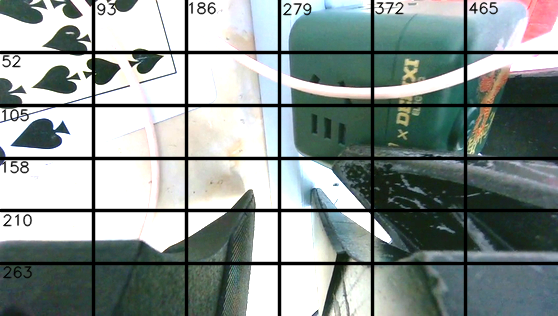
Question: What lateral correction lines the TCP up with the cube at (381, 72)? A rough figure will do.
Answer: About 3 cm right, I think.

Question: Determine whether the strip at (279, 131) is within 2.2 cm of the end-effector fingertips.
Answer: no

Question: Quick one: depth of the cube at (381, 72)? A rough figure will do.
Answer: Estimated at 8 cm.

